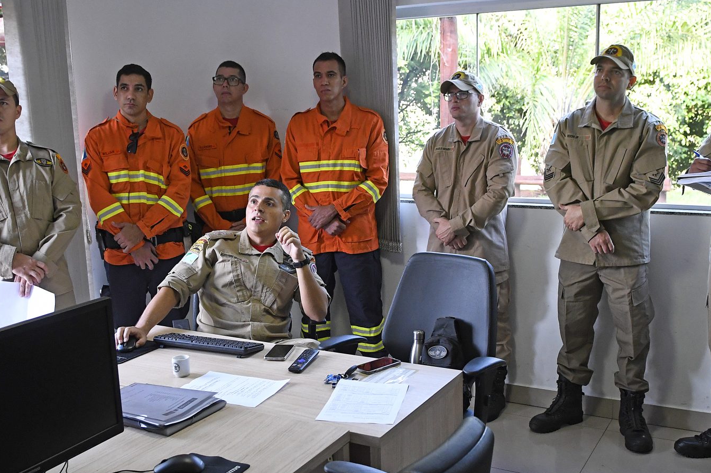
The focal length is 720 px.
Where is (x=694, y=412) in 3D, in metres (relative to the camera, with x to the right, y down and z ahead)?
(1.75, 0.90, 3.59)

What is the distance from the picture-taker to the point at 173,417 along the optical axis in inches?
77.8

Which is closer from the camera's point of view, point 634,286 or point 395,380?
point 395,380

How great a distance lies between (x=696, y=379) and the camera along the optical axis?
141 inches

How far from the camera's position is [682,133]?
3696 millimetres

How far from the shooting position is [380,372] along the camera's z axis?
2339 mm

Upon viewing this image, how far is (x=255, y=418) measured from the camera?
6.60 feet

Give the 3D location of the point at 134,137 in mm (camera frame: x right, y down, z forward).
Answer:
(-1266, -567, 4285)

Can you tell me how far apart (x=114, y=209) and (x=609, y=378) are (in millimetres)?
2904

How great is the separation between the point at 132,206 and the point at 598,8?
280 cm

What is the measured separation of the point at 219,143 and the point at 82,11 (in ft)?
3.99

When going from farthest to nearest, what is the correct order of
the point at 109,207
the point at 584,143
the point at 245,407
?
the point at 109,207 → the point at 584,143 → the point at 245,407

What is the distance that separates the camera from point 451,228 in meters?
3.85

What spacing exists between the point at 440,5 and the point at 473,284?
6.76 ft

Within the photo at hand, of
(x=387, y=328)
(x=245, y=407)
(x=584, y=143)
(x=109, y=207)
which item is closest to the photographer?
(x=245, y=407)

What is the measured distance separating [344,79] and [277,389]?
7.99 feet

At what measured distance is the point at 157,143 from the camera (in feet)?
14.1

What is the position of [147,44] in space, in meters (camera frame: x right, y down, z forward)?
(-1.34, -1.25, 4.87)

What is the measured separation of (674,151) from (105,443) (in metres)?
3.10

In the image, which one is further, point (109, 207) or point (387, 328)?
point (109, 207)

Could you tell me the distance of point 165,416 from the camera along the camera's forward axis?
6.50 feet

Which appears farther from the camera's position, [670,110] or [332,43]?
[332,43]

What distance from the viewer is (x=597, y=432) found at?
11.9 ft
